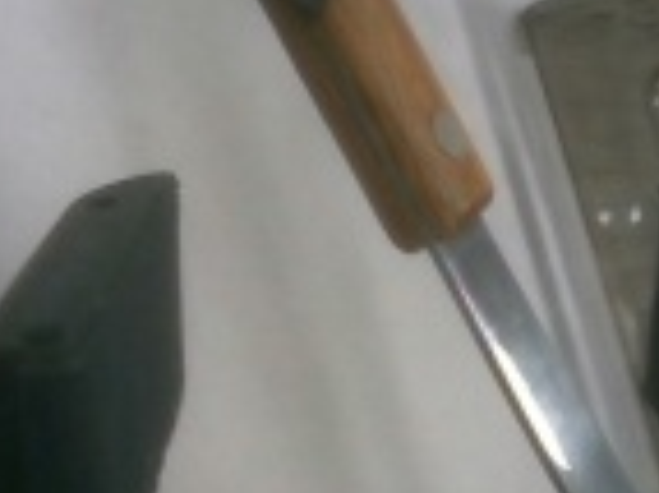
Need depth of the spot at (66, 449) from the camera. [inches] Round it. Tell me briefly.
Its depth is about 3 in.
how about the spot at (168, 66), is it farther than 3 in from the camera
yep
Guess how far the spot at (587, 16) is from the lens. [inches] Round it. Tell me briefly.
I'd say 10 in.
